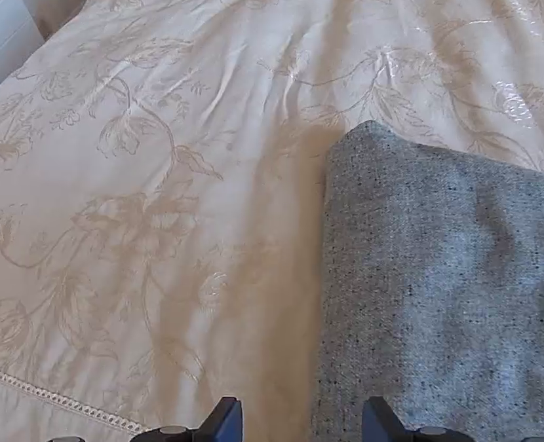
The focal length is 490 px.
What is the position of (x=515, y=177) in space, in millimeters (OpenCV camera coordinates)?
(142, -29, 263)

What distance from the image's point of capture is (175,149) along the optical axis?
362 mm

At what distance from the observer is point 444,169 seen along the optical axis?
27.2 cm

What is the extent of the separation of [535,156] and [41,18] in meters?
1.52

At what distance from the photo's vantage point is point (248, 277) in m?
0.29

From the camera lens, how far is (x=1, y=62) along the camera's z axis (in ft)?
4.03

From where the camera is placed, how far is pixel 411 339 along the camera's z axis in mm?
214

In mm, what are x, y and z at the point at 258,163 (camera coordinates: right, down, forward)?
(-10, -41, 343)

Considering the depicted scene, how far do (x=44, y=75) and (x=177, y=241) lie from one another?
0.29 metres

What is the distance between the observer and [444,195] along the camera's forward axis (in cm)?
26.2

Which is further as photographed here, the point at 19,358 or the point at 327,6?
the point at 327,6

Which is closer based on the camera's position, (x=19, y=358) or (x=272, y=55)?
(x=19, y=358)

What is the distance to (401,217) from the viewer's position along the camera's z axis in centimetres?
25.7

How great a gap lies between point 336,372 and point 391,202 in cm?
10.0

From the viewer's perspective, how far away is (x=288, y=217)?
1.023ft

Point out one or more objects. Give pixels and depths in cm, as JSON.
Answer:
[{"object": "folded grey pants", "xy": [529, 300], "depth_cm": 21.9}, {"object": "bed", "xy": [168, 130], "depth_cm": 37.5}]

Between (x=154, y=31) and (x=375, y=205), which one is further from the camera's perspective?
(x=154, y=31)

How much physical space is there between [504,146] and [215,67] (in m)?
0.25
